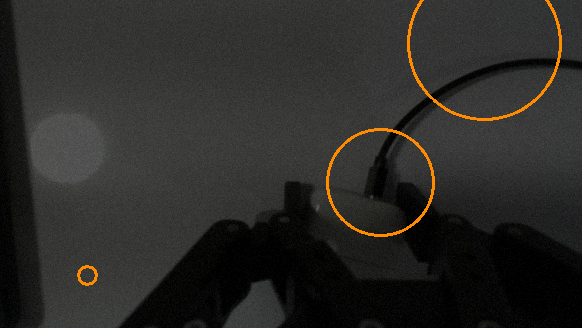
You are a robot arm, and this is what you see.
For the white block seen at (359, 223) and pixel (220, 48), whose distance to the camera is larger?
pixel (220, 48)

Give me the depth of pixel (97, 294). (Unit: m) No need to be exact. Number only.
0.17

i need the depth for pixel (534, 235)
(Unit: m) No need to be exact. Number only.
0.12

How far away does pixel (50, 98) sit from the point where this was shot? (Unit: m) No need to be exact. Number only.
0.17

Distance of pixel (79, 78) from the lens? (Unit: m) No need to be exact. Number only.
0.17

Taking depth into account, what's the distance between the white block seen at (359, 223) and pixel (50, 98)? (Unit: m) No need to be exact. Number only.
0.17

